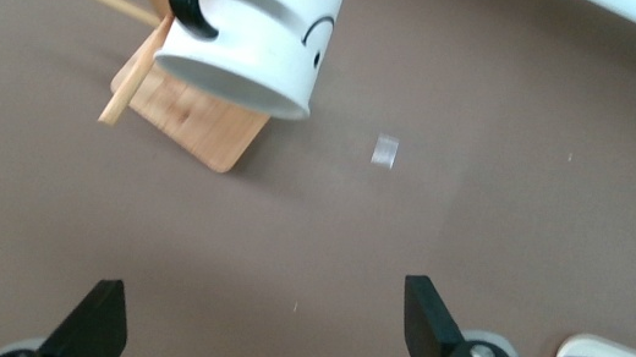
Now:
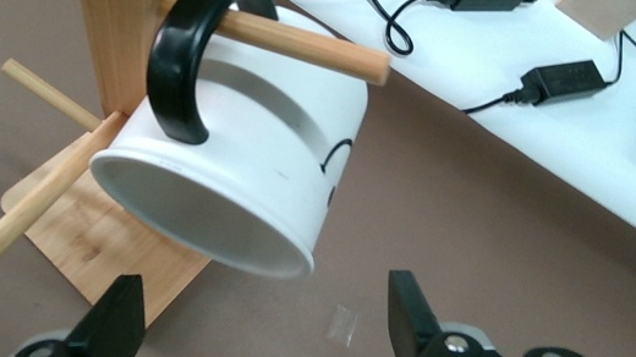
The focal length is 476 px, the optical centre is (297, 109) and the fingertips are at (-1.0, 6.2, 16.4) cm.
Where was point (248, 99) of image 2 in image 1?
[242, 2]
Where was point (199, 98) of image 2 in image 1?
[206, 10]
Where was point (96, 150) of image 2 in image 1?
[157, 47]
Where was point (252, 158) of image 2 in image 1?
[249, 43]
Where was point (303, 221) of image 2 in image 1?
[293, 80]
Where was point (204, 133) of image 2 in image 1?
[215, 32]
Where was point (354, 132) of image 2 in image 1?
[333, 9]
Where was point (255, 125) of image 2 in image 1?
[248, 20]
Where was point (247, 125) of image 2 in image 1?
[243, 21]
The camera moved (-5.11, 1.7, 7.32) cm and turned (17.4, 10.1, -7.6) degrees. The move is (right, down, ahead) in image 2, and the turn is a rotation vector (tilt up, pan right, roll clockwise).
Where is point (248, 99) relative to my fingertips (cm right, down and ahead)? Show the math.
Same point in image 1: (242, 2)
Lens distortion: small
Corrected for the turn = (242, 2) rotated by (-17.4, -10.1, 7.6) degrees = (162, 135)
Parallax in x = 162 - 248 = -86 px
Pixels from centre = 162 - 297 = -135 px
Depth = (focal length × move right - pixels from centre × move ahead) / parallax = (476 × (-5.11) - (-135) × 7.32) / (-86) = (-2432.36 - (-988.2)) / (-86) = -1444.16 / (-86) = 16.8 cm
Right of the camera = (x - centre x) × depth / focal length = (248 - 297) × 16.8 / 476 = -1.7 cm
Down from the camera = (y - centre y) × depth / focal length = (99 - 109) × 16.8 / 476 = -0.4 cm
Offset = (right, down, depth) - fingertips = (-1.7, -0.4, 16.8) - (-1.0, 6.2, 16.4) = (-0.7, -6.6, 0.4) cm
Between the fingers? no
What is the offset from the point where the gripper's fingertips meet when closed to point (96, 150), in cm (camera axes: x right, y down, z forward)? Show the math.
Same point in image 1: (157, 47)
Lens distortion: small
Corrected for the turn = (157, 47) rotated by (-17.4, -10.1, 7.6) degrees = (60, 168)
Parallax in x = 60 - 96 = -36 px
Pixels from centre = 60 - 297 = -237 px
Depth = (focal length × move right - pixels from centre × move ahead) / parallax = (476 × (-5.11) - (-237) × 7.32) / (-36) = (-2432.36 - (-1734.84)) / (-36) = -697.52 / (-36) = 19.4 cm
Right of the camera = (x - centre x) × depth / focal length = (96 - 297) × 19.4 / 476 = -8.2 cm
Down from the camera = (y - centre y) × depth / focal length = (150 - 109) × 19.4 / 476 = 1.7 cm
Offset = (right, down, depth) - fingertips = (-8.2, 1.7, 19.4) - (-1.0, 6.2, 16.4) = (-7.2, -4.5, 3.0) cm
Between the fingers? no
